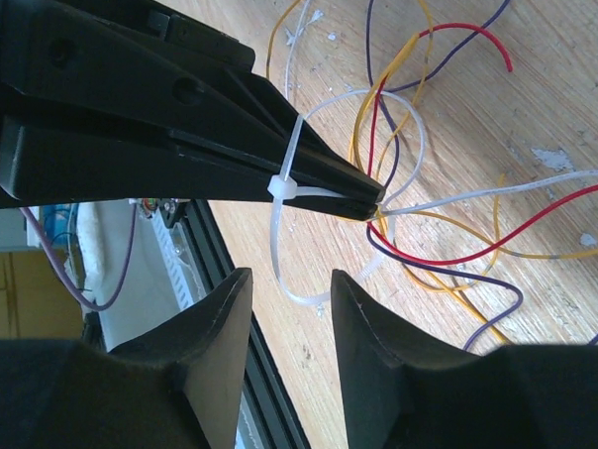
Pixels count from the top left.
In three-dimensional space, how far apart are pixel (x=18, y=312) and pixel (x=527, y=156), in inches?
129.1 inches

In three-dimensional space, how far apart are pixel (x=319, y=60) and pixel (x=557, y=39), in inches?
5.8 inches

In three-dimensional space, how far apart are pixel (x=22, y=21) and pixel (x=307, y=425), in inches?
11.4 inches

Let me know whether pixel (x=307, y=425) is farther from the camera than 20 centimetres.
Yes

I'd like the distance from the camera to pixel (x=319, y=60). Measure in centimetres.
26.7 centimetres

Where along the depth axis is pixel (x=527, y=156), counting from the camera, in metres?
0.168 metres

